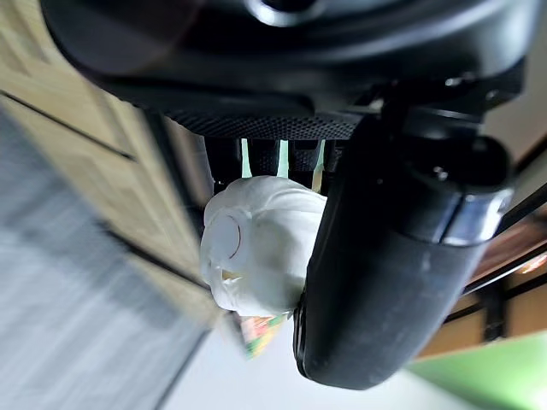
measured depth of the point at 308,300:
7.0 cm
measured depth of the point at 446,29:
3.7 cm
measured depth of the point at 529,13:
3.6 cm
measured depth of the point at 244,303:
8.9 cm
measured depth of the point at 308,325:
7.2 cm
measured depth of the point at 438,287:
5.1 cm
